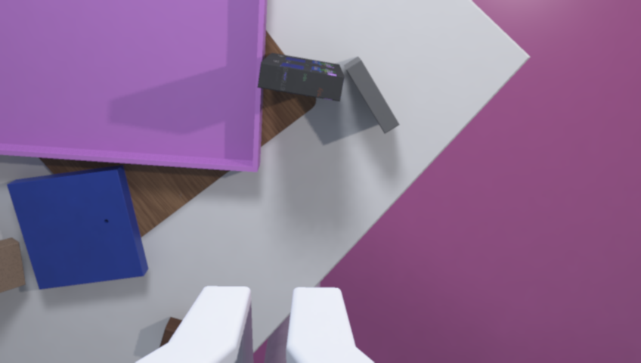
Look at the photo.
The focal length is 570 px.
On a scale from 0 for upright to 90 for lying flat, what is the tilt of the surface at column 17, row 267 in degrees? 41
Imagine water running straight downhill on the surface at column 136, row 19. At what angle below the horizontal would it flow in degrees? 0
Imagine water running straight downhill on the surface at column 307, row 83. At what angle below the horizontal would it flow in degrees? 0
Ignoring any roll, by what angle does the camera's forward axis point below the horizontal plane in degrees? 73
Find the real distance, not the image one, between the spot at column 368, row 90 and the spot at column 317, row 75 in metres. 0.08
